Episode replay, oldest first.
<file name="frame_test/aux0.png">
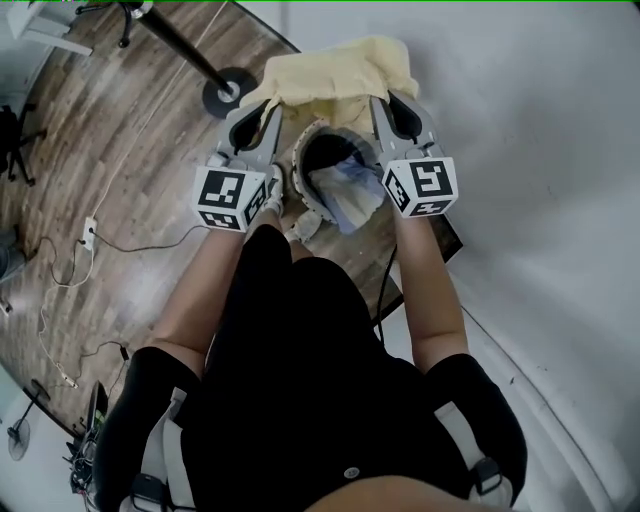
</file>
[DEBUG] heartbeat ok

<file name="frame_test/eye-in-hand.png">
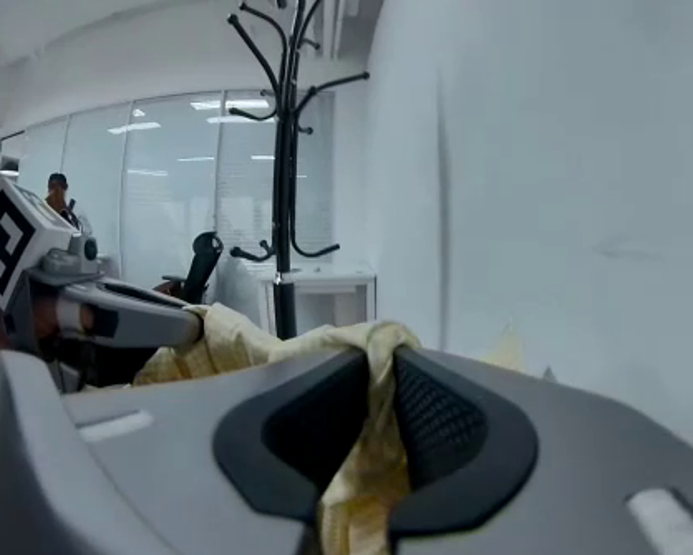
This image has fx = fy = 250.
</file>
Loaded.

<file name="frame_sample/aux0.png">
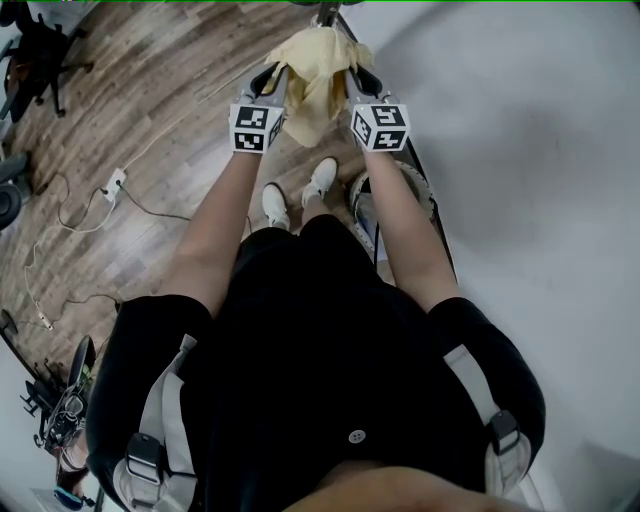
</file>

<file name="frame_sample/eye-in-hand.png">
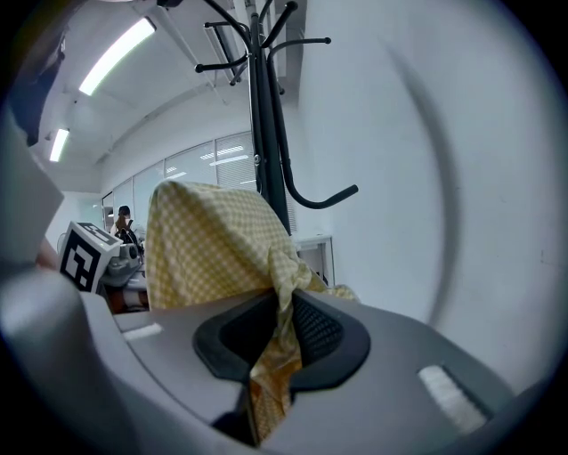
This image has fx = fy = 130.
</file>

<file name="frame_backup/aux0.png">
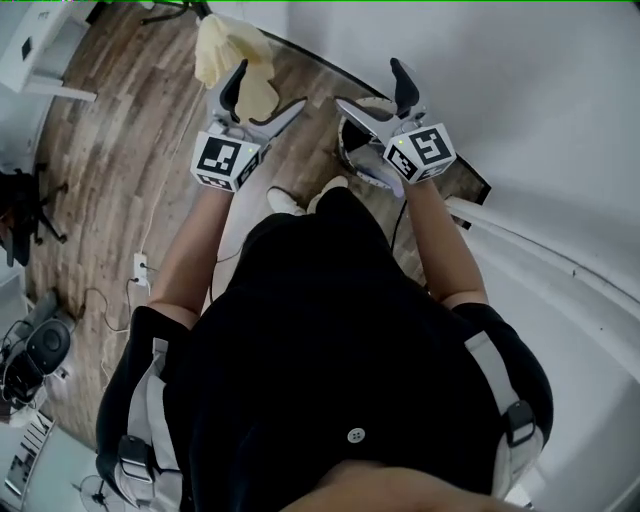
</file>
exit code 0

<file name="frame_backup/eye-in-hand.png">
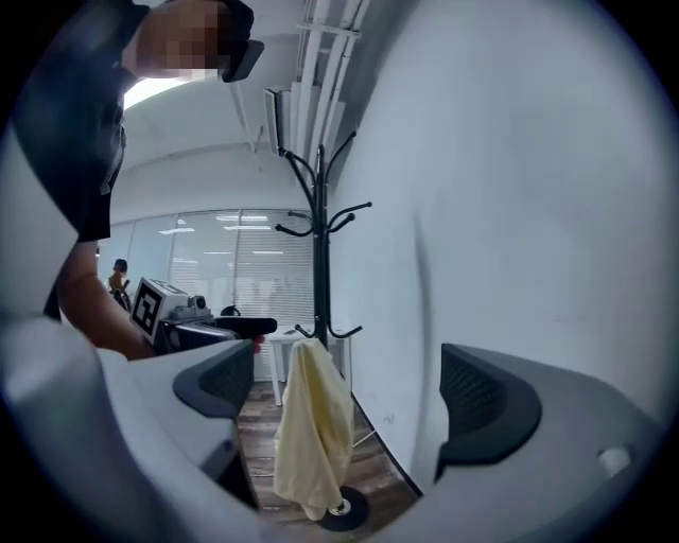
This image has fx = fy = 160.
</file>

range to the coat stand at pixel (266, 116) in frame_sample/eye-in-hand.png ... 0.16m
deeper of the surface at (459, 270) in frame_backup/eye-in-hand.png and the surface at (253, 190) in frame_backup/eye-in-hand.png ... the surface at (253, 190) in frame_backup/eye-in-hand.png
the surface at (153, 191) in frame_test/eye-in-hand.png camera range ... 2.08m
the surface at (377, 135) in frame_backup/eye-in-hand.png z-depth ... 0.91m
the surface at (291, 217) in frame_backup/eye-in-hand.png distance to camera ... 2.18m
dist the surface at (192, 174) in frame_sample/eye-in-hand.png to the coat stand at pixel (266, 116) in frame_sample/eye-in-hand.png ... 2.33m
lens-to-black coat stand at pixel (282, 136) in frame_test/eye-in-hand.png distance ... 0.51m
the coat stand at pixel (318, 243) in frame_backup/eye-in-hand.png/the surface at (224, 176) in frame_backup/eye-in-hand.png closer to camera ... the coat stand at pixel (318, 243) in frame_backup/eye-in-hand.png
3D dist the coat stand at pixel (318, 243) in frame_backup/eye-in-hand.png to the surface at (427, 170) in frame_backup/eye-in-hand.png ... 0.52m
